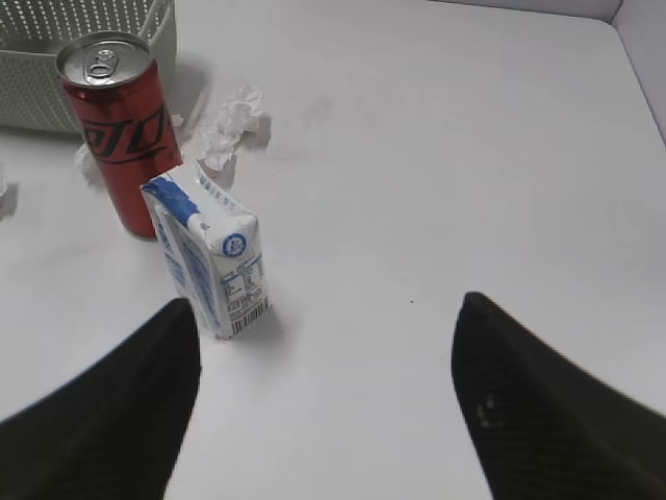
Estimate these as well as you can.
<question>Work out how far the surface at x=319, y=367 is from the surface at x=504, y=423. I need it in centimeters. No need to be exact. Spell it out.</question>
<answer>Twenty-five centimetres.</answer>
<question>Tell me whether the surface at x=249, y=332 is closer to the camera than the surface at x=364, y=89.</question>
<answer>Yes.</answer>
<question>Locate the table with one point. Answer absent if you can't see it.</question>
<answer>x=437, y=156</answer>
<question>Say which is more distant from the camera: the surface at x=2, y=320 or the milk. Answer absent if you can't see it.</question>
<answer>The surface at x=2, y=320.</answer>
